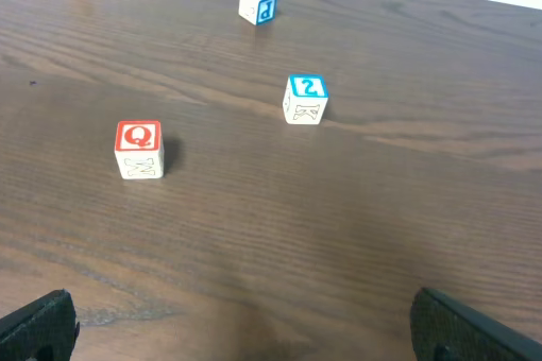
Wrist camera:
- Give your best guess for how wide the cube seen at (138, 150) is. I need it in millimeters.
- The estimated width of the cube seen at (138, 150) is 32 mm.
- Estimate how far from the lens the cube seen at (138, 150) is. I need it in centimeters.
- The camera sees the cube seen at (138, 150) at a depth of 23.3 cm.
